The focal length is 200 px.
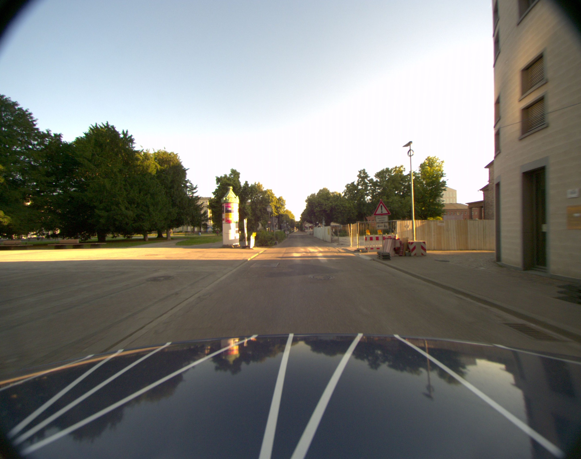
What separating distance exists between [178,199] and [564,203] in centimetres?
3520

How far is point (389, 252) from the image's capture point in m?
10.8

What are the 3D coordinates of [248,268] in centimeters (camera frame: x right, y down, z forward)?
(-190, 159, 888)

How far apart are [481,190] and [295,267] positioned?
2928 inches

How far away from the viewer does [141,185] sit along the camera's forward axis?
82.1 feet

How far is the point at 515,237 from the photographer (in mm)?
6618

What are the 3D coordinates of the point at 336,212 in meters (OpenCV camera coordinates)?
(9.24, -3.92, 41.84)

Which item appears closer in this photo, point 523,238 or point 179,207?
point 523,238

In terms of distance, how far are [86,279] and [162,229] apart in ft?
77.2

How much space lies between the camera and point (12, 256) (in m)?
13.3

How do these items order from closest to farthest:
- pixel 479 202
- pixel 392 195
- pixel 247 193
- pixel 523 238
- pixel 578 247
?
pixel 578 247, pixel 523 238, pixel 247 193, pixel 392 195, pixel 479 202

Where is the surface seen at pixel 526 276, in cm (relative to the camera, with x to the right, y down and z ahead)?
(724, 138, 629)

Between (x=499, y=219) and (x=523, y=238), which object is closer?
(x=523, y=238)

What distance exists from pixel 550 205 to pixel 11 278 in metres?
17.1

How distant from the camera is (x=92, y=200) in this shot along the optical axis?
2218 centimetres

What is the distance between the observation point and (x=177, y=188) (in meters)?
32.1

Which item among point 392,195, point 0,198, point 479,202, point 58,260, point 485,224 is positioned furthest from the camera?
point 479,202

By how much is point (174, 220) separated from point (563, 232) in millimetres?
38382

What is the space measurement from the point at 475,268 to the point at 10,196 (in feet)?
125

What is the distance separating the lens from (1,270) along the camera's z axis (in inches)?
348

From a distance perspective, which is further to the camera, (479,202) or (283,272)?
(479,202)

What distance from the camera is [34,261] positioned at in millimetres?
11344

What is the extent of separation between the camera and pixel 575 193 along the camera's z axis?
16.4ft
